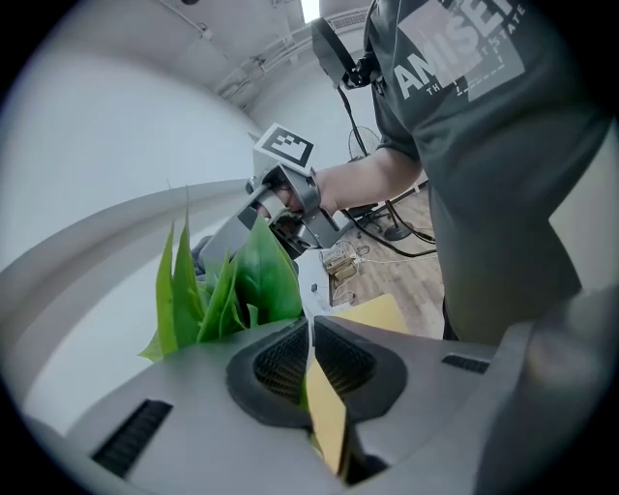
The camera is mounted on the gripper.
How far away does the spot at x=354, y=176 sit from the point where this was shot?
A: 30.4 centimetres
B: 20.5 centimetres
B
Next: depth of the spot at x=255, y=181 minus depth of the spot at x=239, y=341.
A: 10.9 centimetres
B: 19.1 centimetres
C: 33.5 centimetres
A
I'd like to know the distance between the spot at x=307, y=146 and the spot at x=255, y=181.
A: 12.2 centimetres
B: 8.0 centimetres
B
